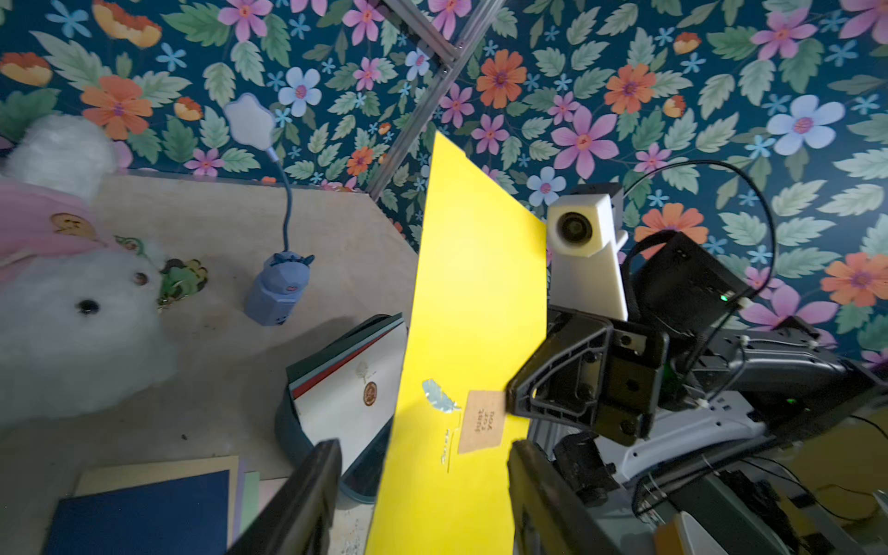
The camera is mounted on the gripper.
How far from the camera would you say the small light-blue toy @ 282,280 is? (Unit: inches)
Seen from the camera, the small light-blue toy @ 282,280 lies at a depth of 15.3 in.

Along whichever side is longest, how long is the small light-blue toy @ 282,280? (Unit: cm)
From one end to the other, the small light-blue toy @ 282,280 is roughly 10.5 cm.

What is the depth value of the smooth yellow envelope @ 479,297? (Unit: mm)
Relative to the camera, the smooth yellow envelope @ 479,297 sits at a depth of 148 mm.

